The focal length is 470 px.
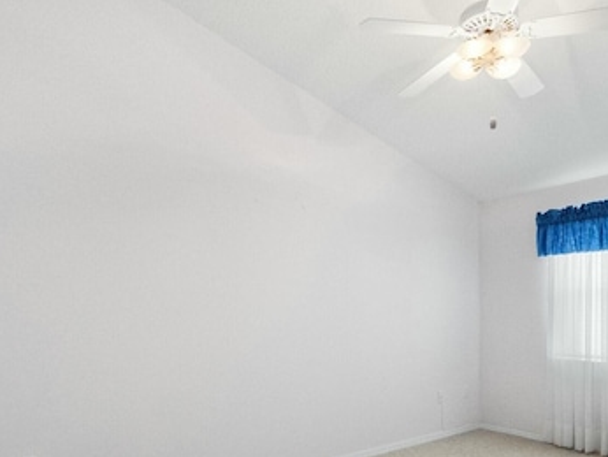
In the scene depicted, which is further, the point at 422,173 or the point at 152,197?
the point at 422,173

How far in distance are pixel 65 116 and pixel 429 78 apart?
1.96 m

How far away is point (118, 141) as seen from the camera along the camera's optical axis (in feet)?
9.69

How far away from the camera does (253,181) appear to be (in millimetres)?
3384

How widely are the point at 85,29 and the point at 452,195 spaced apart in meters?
3.18

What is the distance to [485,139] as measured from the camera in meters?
3.71

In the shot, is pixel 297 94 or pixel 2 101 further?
pixel 297 94

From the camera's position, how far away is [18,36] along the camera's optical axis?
2.78m

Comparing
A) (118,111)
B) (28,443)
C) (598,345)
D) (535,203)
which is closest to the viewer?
(28,443)

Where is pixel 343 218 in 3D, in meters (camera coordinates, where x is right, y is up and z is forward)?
(0.34, 0.05, 3.76)

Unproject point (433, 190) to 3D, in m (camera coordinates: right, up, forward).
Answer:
(1.23, 0.33, 4.40)

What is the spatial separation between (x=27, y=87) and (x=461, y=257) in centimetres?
359

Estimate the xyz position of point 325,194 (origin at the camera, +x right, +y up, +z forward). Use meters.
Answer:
(0.19, 0.24, 3.71)

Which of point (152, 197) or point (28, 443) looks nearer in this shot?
point (28, 443)

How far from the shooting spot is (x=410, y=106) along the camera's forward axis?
3.56 m

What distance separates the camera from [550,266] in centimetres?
398

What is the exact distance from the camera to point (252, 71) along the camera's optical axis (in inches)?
138

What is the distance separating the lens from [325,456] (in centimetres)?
333

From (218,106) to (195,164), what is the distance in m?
0.45

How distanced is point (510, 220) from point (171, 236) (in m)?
3.17

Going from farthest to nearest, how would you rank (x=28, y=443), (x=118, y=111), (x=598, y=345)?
(x=598, y=345) > (x=118, y=111) > (x=28, y=443)

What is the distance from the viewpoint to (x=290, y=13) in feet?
9.95

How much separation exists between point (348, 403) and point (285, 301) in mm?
989
